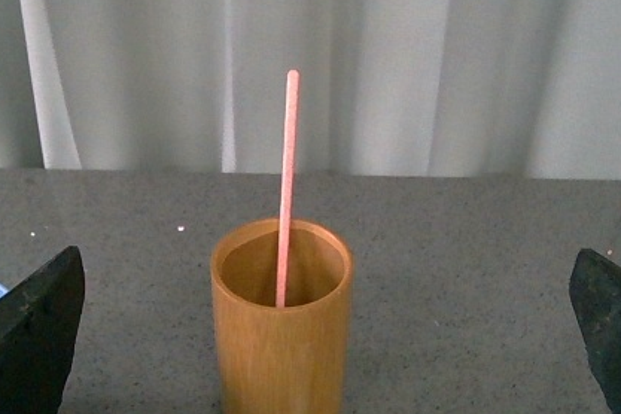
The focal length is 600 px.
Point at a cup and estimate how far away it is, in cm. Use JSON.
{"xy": [282, 358], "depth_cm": 32.0}
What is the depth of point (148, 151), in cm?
68.4
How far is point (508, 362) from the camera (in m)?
0.433
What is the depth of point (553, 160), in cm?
64.4
